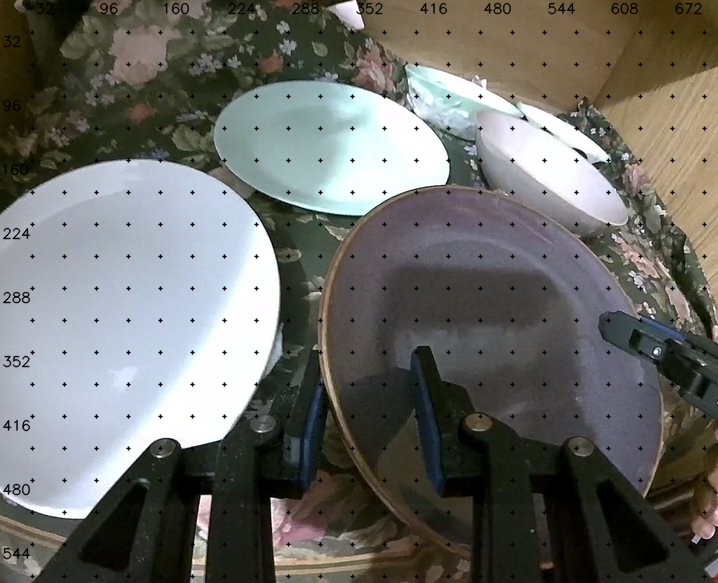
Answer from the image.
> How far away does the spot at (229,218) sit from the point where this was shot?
About 6.5 inches.
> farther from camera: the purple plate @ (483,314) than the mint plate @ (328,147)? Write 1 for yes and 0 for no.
0
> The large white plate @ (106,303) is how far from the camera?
About 5.2 inches.
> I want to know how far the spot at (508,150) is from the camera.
About 11.3 inches.
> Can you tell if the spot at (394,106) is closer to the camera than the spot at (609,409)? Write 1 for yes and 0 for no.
0
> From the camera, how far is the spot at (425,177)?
About 9.6 inches.
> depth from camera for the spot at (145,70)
About 7.5 inches.
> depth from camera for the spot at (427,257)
About 6.6 inches.
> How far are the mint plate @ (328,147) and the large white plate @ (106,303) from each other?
About 7.7 inches.
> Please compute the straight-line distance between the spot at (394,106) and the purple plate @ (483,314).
About 9.0 inches.
